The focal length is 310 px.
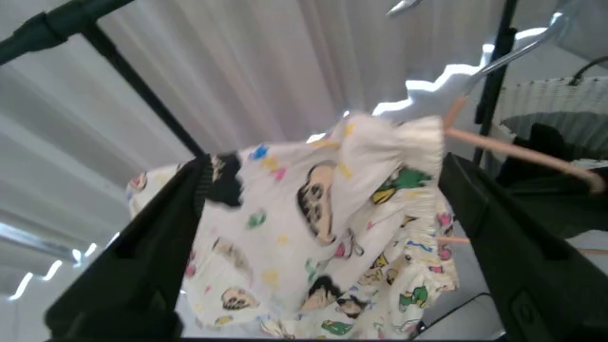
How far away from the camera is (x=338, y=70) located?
1.278 metres

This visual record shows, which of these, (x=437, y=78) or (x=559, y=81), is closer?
(x=559, y=81)

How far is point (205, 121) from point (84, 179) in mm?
516

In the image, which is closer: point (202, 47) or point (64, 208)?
point (202, 47)

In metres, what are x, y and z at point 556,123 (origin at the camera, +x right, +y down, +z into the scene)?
(0.857, -0.167, 1.034)

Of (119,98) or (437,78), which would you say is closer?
(119,98)

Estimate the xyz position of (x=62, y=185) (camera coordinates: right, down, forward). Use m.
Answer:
(-0.930, 0.052, 1.192)

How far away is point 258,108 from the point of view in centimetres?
130.0

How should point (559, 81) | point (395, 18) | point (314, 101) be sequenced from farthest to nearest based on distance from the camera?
point (314, 101) → point (395, 18) → point (559, 81)

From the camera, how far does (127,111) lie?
106.1cm

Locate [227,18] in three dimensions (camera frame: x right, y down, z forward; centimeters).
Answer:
(-22.8, -47.4, 94.8)

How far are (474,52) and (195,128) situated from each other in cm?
133.6

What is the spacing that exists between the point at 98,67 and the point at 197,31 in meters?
0.310

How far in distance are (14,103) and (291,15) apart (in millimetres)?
882

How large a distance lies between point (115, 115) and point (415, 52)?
3.966 ft

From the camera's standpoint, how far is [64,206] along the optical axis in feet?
4.187

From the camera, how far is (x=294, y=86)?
127.0cm

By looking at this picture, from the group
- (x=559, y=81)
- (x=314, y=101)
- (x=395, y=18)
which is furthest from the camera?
(x=314, y=101)

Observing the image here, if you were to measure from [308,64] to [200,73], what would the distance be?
0.399m

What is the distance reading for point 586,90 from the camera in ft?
3.020

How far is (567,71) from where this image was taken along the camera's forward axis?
140.0 cm

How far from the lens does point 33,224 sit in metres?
1.313

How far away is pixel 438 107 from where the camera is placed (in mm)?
1484
